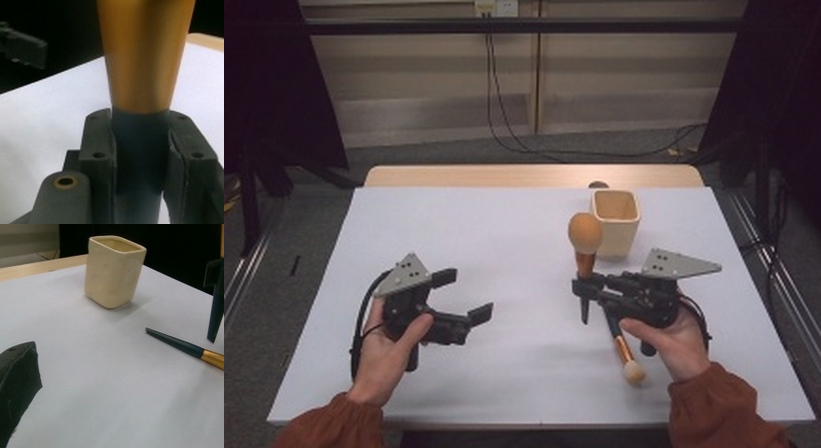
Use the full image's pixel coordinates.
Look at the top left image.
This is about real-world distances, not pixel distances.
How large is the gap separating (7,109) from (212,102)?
0.304m

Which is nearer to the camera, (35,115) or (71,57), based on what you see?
(35,115)

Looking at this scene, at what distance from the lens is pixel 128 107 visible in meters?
0.073

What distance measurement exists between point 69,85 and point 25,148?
6.66 inches

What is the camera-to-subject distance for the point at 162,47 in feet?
0.215

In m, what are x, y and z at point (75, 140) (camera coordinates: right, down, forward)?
(-0.045, 0.035, 0.365)

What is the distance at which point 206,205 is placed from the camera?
7.3cm

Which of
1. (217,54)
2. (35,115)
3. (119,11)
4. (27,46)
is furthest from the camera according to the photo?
(217,54)

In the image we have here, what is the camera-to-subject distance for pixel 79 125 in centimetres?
39.3

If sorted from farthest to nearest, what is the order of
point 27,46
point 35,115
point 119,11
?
1. point 35,115
2. point 27,46
3. point 119,11

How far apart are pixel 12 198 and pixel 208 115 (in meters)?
0.238

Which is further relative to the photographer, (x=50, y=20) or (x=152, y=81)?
(x=50, y=20)

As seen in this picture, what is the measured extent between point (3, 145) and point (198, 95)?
10.41 inches

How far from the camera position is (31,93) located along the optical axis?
50.9 cm

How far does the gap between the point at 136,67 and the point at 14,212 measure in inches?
10.12

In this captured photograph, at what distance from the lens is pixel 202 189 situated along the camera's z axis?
7.2cm

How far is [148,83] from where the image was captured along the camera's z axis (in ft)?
0.227

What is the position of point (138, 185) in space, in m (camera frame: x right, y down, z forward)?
(0.007, 0.021, 0.083)

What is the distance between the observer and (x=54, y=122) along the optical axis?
1.350 feet

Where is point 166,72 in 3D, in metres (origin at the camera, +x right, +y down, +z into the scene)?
(0.013, -0.009, 0.069)

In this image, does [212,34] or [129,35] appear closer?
[129,35]

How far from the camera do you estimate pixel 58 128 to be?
398 mm
